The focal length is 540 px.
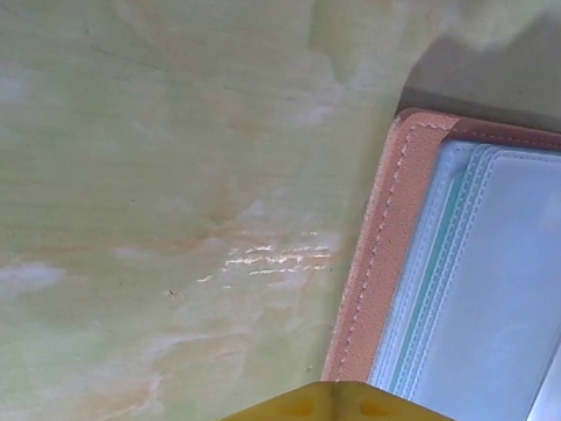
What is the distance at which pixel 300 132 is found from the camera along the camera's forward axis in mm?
106

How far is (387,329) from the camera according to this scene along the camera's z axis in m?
0.128

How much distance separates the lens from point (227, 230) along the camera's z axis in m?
0.108

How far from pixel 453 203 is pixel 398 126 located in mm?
23

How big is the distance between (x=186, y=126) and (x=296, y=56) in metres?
0.024

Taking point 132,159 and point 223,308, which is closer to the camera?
point 132,159

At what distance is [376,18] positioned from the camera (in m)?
0.102

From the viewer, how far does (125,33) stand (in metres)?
0.087

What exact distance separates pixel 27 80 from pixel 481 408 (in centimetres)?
14.2

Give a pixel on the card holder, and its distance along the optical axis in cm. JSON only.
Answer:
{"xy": [534, 279], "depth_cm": 13.7}

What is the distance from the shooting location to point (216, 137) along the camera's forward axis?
10.0cm

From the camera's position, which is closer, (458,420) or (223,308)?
(223,308)

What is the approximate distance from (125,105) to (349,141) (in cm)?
4.5

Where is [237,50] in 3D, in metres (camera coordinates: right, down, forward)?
(-0.007, -0.028, 0.095)

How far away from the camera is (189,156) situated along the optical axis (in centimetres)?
9.9

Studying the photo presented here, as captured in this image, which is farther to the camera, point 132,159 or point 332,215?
point 332,215

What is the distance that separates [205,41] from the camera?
9.2cm

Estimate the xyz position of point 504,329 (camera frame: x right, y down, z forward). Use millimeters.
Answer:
(61, 32, 140)
